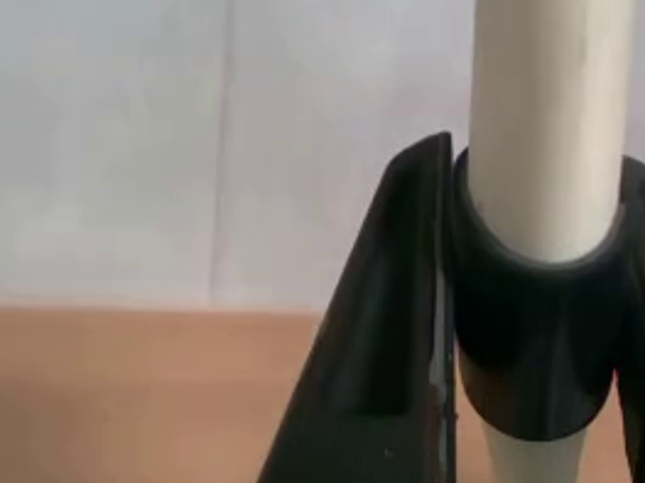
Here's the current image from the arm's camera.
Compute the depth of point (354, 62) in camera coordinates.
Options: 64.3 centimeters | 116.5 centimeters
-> 64.3 centimeters
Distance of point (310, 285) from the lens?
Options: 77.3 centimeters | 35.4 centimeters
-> 77.3 centimeters
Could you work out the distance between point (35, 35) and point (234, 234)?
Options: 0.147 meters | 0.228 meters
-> 0.228 meters
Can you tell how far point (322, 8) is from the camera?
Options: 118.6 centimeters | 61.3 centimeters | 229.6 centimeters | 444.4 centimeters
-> 61.3 centimeters
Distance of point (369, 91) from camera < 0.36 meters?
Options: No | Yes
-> No
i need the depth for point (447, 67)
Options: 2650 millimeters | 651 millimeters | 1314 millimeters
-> 651 millimeters
